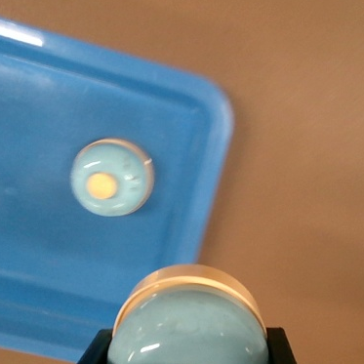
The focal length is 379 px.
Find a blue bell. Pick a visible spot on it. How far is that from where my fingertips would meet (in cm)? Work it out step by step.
Where the fingertips would meet: pixel (191, 343), depth ≈ 16.4 cm
Blue bell: pixel (190, 346), depth ≈ 12.1 cm
Ahead = object depth - fingertip depth = 12.1 - 16.4 = -4.3 cm
Right of the fingertips ≈ 0.3 cm
Down from the fingertips ≈ -1.5 cm
Total distance = √(ahead² + right² + down²) = √((-4.3)² + 0.3² + (-1.5)²) = 4.6 cm
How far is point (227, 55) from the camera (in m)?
0.31
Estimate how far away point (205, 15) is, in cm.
30.0
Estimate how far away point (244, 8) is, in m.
0.30
